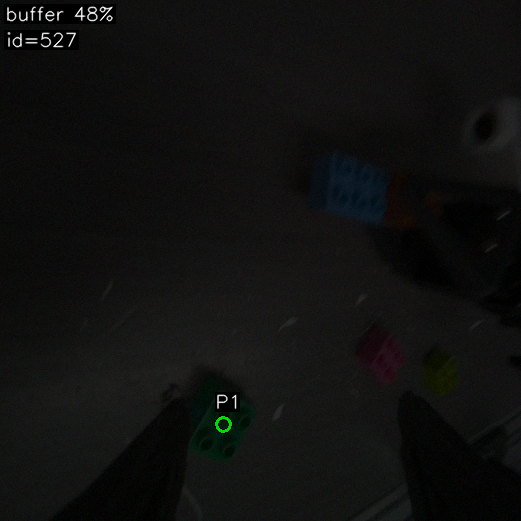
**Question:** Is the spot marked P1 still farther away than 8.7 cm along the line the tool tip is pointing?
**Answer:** no

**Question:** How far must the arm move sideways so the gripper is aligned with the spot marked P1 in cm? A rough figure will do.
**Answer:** Lining my fingers up with the spot marked P1 takes a sideways move of 4 cm left.

